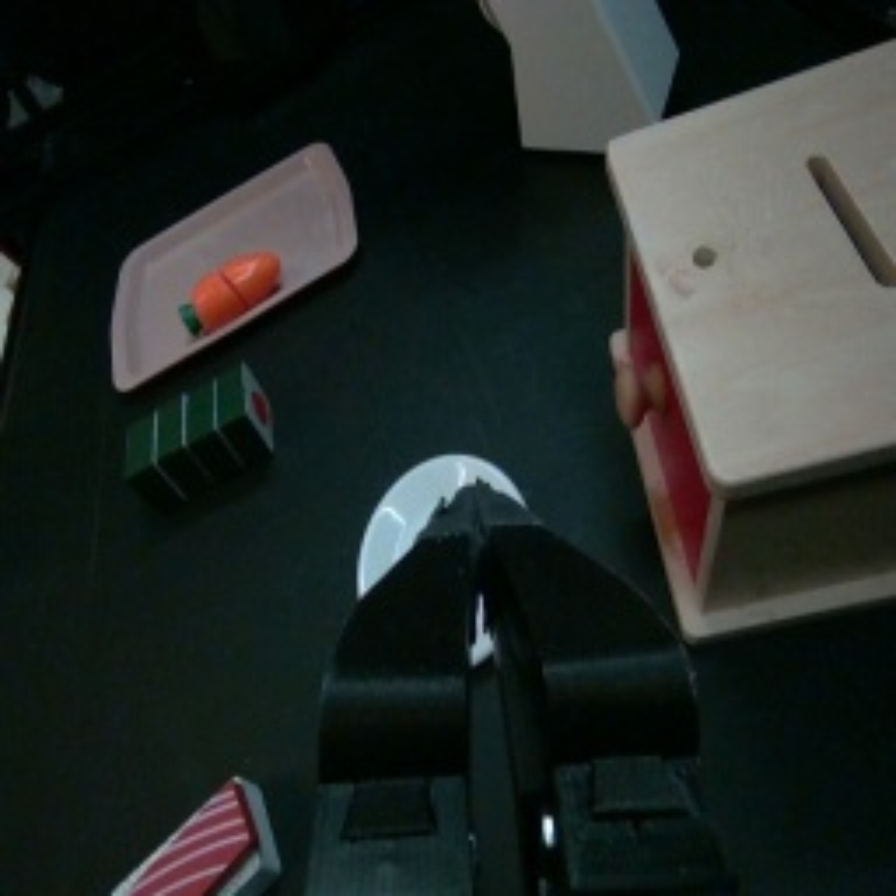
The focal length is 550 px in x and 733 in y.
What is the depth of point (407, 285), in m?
0.390
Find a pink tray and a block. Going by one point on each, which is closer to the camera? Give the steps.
Pink tray: at (299, 211), depth ~ 45.6 cm
Block: at (229, 848), depth ~ 22.6 cm
Comparison: 22.6 < 45.6
Closer to the camera: block
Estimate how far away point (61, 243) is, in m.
0.555
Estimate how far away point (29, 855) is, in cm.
28.1
